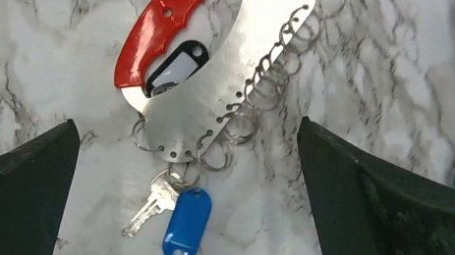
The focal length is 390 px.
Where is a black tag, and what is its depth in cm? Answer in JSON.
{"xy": [178, 65], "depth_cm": 25.1}
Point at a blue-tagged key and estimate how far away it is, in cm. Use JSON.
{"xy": [186, 225], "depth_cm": 23.8}
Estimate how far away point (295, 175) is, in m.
0.239
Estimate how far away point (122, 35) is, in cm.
26.2
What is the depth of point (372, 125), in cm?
23.8
